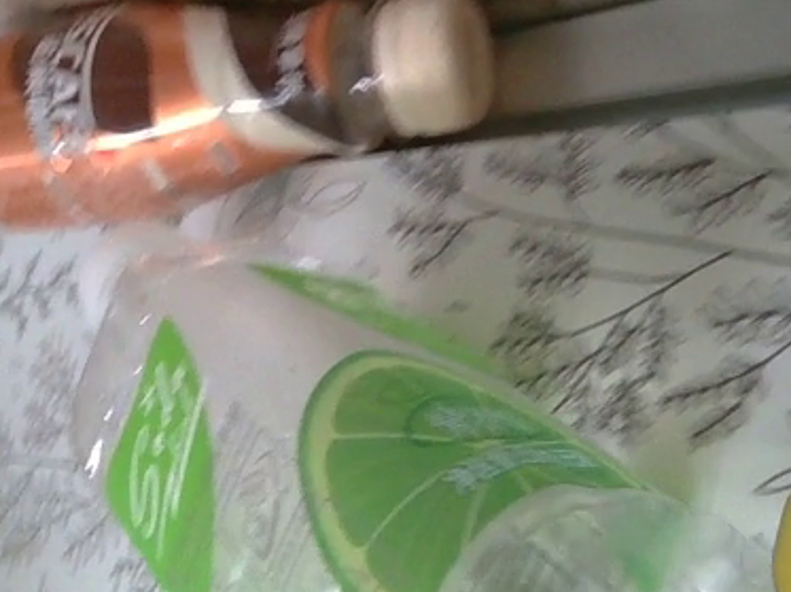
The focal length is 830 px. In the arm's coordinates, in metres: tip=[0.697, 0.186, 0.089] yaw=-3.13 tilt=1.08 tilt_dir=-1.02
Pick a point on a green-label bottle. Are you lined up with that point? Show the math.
Green-label bottle: pixel (435, 516)
Where the gripper would land if it went straight down: (392, 534)
Error right in the image ≈ 0.003 m
Error up in the image ≈ 0.002 m
Image right, in the arm's axes = (cos(yaw), sin(yaw)) = (cos(-3.13), sin(-3.13)) = (-1.000, -0.012)
Image up, in the arm's axes = (-sin(yaw), cos(yaw)) = (0.012, -1.000)
Move = error right × image right + error up × image up = 0.003 × (-1.000, -0.012) + 0.002 × (0.012, -1.000) = (-0.003, -0.002) m
Target = tip + move = (0.697, 0.186) + (-0.003, -0.002) = (0.694, 0.184) m
Length of the move = √((-0.003)² + (-0.002)²) = 0.004 m
Lined up (within 0.02 m)? 0.004 < 0.02, so yes
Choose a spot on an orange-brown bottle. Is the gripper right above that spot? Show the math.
Orange-brown bottle: pixel (141, 115)
Where the gripper would land if it went straight down: (392, 534)
Error right in the image ≈ -0.089 m
Error up in the image ≈ 0.100 m
Image right, in the arm's axes = (cos(yaw), sin(yaw)) = (cos(-3.13), sin(-3.13)) = (-1.000, -0.012)
Image up, in the arm's axes = (-sin(yaw), cos(yaw)) = (0.012, -1.000)
Move = error right × image right + error up × image up = -0.089 × (-1.000, -0.012) + 0.100 × (0.012, -1.000) = (0.090, -0.099) m
Target = tip + move = (0.697, 0.186) + (0.090, -0.099) = (0.787, 0.087) m
Length of the move = √(0.090² + (-0.099)²) = 0.134 m
Lined up (within 0.02 m)? 0.134 ≥ 0.02, so no
